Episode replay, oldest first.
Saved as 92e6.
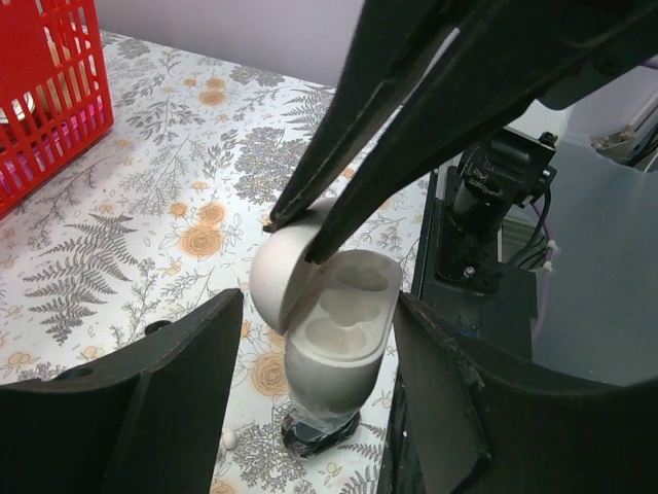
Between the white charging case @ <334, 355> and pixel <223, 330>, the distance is 4 cm.
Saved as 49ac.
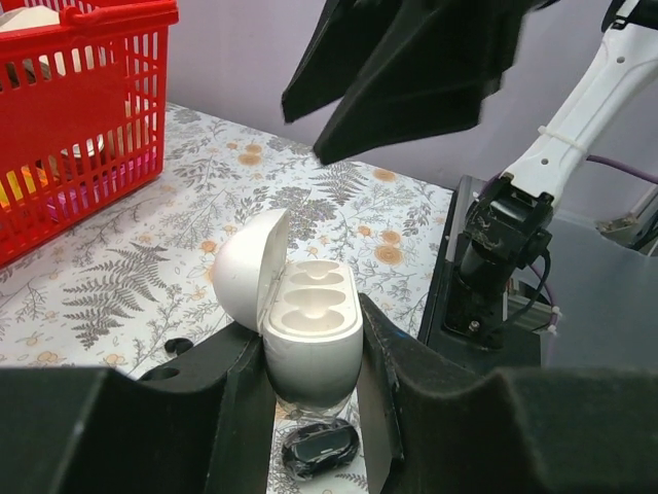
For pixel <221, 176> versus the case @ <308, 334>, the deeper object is pixel <221, 176>.
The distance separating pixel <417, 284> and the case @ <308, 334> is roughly 45 cm.
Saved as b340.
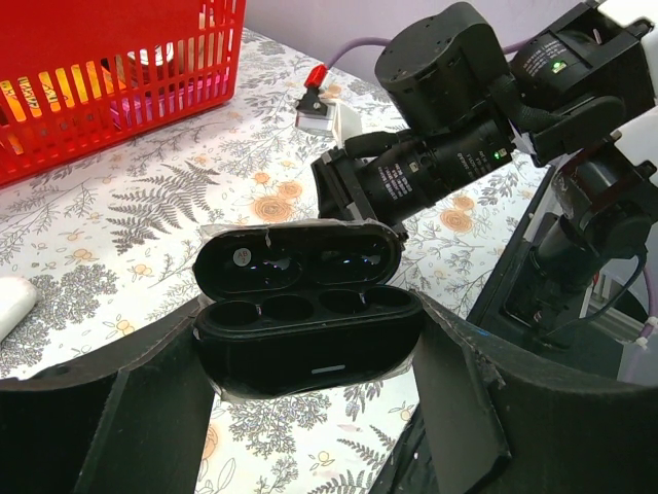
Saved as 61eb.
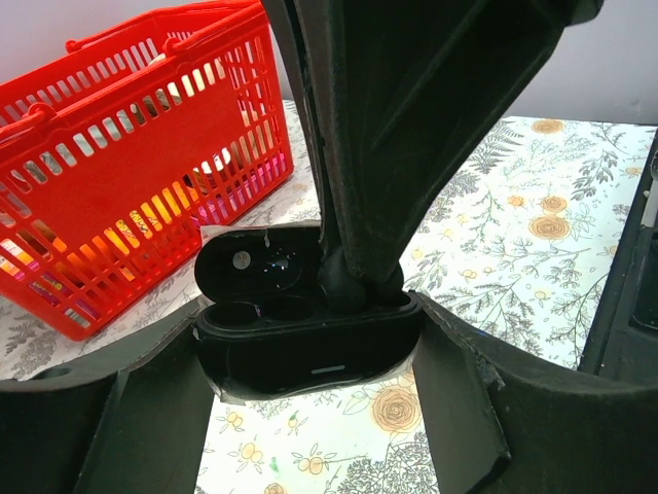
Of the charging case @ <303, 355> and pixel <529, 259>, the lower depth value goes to the charging case @ <303, 355>.
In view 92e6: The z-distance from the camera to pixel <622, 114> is 63 cm.
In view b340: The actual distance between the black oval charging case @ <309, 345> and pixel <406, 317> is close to 3 cm.
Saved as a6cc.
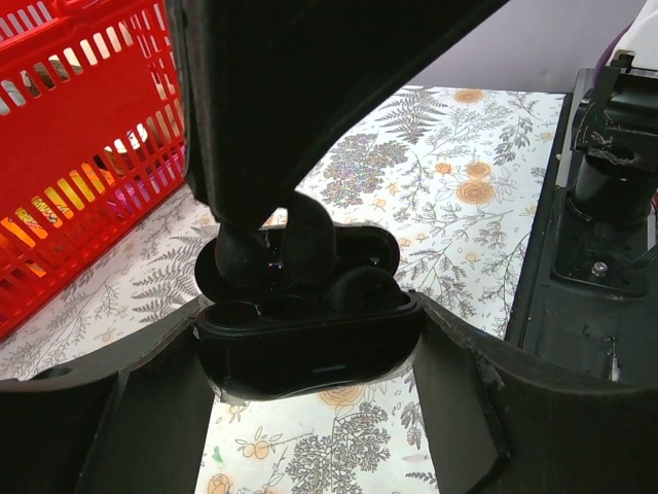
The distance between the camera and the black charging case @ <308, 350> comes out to 11 cm.
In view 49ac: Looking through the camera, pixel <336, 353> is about 9 cm away.
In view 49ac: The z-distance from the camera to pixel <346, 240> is 57 cm.
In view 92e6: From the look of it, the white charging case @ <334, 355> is 9 cm from the camera.
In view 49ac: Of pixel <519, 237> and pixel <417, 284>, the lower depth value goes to pixel <519, 237>.
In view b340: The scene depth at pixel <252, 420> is 30 cm.
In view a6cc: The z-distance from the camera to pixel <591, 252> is 36 cm.
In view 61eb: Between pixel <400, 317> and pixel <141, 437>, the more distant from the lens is pixel <400, 317>.
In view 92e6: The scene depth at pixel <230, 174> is 51 cm.
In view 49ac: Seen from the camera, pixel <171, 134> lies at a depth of 72 cm.
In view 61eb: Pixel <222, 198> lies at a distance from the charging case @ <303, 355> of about 46 cm.
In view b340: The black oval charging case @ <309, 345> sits 11 cm from the camera.
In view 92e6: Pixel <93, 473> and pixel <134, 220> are 44 cm apart.
